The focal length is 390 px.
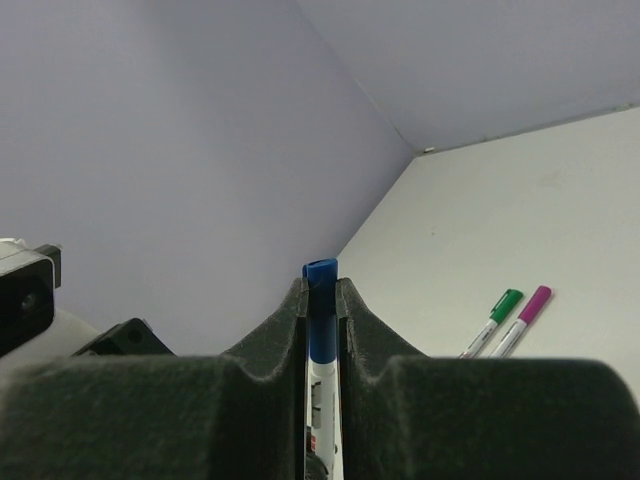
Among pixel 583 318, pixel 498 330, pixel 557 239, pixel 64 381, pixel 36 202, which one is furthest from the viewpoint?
pixel 36 202

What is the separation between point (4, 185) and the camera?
58.1 centimetres

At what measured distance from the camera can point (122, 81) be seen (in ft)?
2.111

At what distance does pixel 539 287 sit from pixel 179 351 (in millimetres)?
595

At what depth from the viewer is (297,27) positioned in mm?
766

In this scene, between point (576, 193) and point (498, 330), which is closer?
point (498, 330)

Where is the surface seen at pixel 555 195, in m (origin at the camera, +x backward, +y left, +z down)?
(-0.474, -0.279, -0.061)

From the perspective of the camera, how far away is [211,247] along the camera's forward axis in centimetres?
72.2

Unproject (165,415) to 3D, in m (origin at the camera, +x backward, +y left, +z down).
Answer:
(-0.032, 0.013, 0.014)

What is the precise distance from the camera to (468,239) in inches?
21.00

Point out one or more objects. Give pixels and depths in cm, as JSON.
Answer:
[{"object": "purple-capped pen", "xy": [525, 318], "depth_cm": 37.5}, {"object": "green-capped pen", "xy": [497, 320], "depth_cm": 39.9}]

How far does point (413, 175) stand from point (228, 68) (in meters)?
0.413

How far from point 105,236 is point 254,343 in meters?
0.664

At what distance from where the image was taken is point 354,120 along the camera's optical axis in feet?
2.730

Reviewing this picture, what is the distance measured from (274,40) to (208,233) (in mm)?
390

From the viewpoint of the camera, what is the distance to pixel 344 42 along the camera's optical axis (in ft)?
2.512

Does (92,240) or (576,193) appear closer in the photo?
(576,193)

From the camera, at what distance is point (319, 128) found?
0.799 meters
